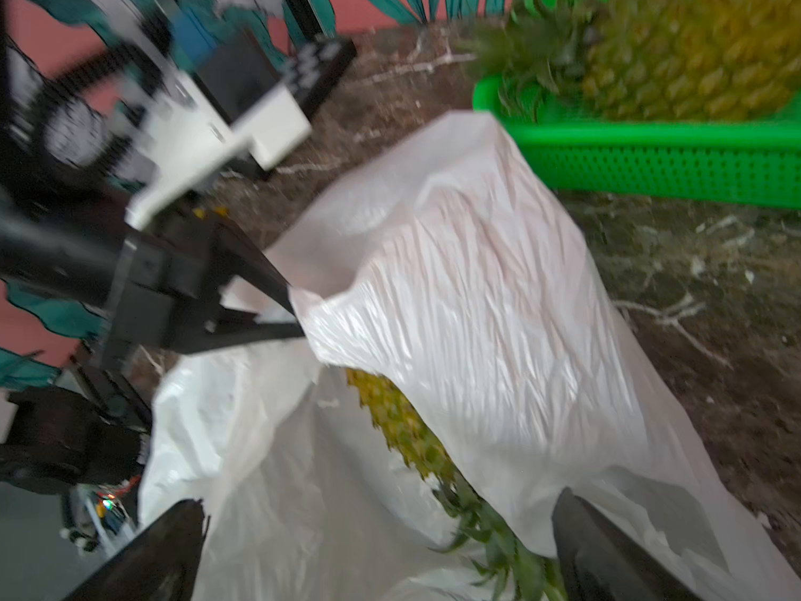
The gripper must shift which way to line up with the pineapple @ (x=663, y=53), left or right? Reply in plain English.
Answer:
For the pineapple @ (x=663, y=53), it's right.
Are my finger tips less than 2 in off from the plastic bag @ (x=437, y=265)?
Answer:
Nope.
What lateral and vertical jog brings the TCP onto the line toward the green basket @ (x=706, y=165)? Reply in plain English.
Answer:
That's 9.2 in right and 2.5 in up.
What is the forward (approach-axis) distance from the jaw tips to the pineapple @ (x=663, y=53)? Reply in plain English.
Answer:
8.6 in along the approach axis.
10 in forward along the gripper axis — would that still leave it short of the green basket @ (x=706, y=165)?
Answer:
Nope.
